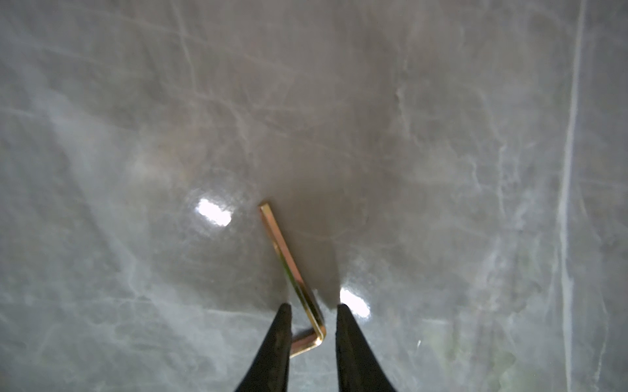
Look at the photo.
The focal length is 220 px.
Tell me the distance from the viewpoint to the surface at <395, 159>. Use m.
0.087 m
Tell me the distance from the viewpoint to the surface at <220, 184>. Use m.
0.085 m
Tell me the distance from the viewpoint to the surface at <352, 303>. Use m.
0.103 m
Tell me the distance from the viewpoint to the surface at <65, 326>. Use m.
0.097 m
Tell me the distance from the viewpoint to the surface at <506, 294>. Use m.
0.107 m
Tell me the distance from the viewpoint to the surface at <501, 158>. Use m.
0.089 m
